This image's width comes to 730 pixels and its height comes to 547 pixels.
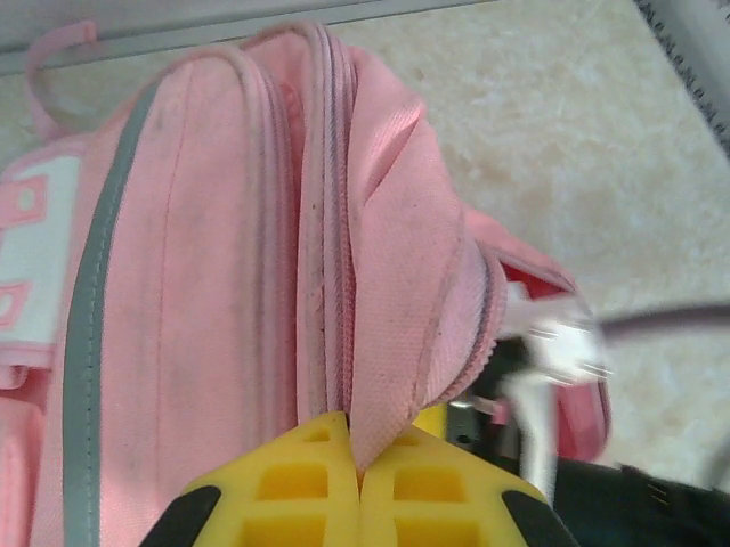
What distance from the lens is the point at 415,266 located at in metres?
0.078

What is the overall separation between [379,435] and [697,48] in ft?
2.659

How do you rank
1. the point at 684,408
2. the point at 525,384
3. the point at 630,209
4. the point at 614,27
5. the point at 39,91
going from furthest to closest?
the point at 614,27, the point at 630,209, the point at 684,408, the point at 39,91, the point at 525,384

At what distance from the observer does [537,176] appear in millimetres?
500

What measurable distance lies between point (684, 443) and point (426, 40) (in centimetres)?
51.6

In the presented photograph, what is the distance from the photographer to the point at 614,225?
1.657 ft

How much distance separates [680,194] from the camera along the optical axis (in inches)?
21.28

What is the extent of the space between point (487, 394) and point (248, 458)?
0.438 feet

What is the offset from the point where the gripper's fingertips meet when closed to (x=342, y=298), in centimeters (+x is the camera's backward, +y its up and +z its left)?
(-1.7, 2.9, 0.4)

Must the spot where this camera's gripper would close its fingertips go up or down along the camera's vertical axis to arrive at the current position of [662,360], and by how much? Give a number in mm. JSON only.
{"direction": "down", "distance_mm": 54}

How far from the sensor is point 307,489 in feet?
0.239

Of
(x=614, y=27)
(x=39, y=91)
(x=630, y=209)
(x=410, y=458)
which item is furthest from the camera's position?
(x=614, y=27)

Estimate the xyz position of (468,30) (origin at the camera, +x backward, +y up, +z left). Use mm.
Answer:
(-538, 299, -134)

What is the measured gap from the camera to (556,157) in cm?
51.3

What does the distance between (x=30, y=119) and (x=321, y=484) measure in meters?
0.466

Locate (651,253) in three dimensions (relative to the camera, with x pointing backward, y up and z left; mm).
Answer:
(-506, 27, -335)

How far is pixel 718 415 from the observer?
46.7cm

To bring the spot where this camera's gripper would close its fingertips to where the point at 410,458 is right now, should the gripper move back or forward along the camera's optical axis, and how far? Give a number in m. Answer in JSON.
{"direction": "back", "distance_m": 0.021}

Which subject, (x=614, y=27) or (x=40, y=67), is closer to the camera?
(x=40, y=67)

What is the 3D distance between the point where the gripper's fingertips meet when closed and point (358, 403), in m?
0.023

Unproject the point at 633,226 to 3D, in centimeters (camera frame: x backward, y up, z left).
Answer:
(-51.1, 5.9, -31.7)

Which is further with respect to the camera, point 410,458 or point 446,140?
point 446,140

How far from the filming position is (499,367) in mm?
184

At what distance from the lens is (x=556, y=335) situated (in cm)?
17.9

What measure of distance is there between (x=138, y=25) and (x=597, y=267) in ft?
1.770

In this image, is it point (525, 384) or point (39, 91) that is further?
point (39, 91)

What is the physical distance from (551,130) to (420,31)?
193 millimetres
